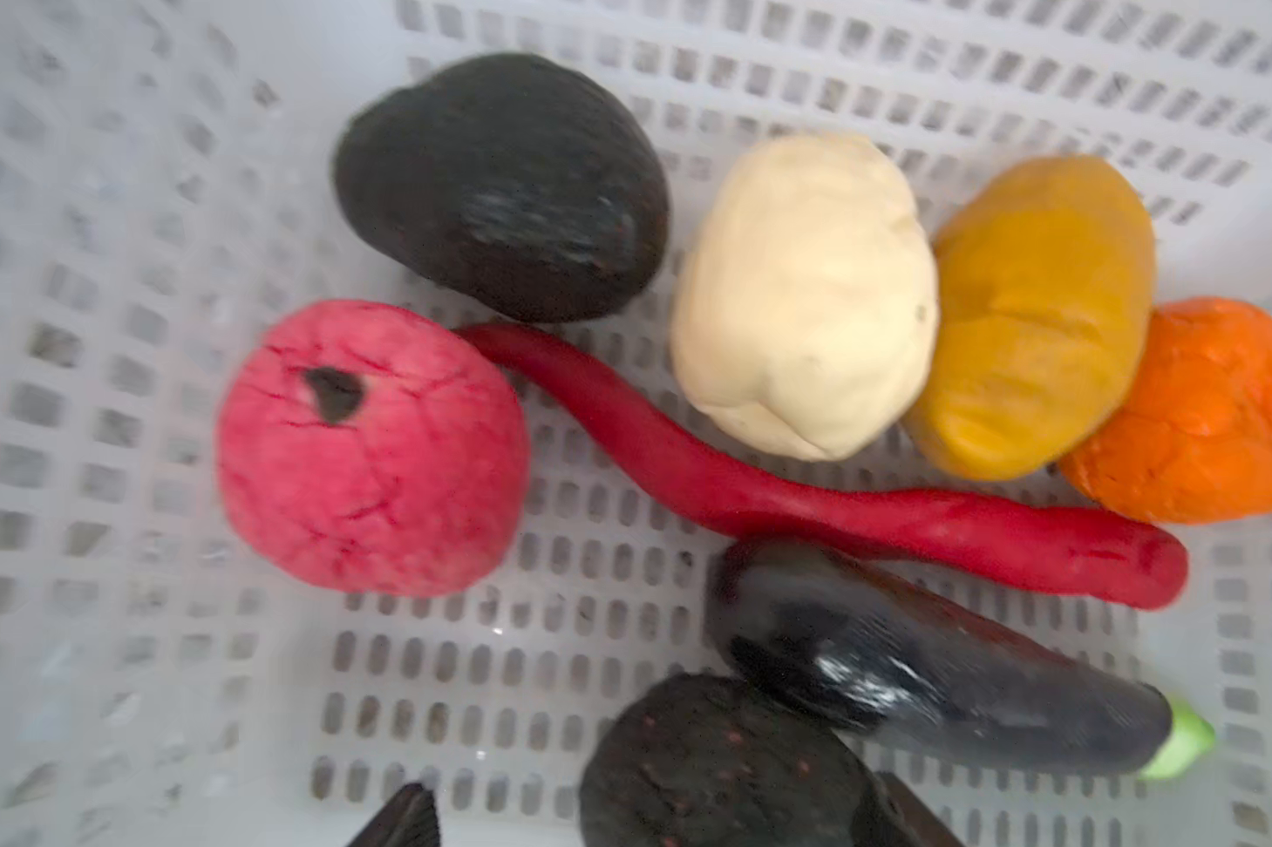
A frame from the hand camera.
If the eggplant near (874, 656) were nudged toward the picture's centre line, which way would it travel, left or right?
left
Suppose the white perforated basket near (78, 100) and a cup placed at the exact middle of the image trade positions. Which way does the white perforated basket near (78, 100) travel, left or right?
right
Suppose another picture is butted against this photo's right edge. Is the eggplant nearer that shared border than the opposite edge?
yes
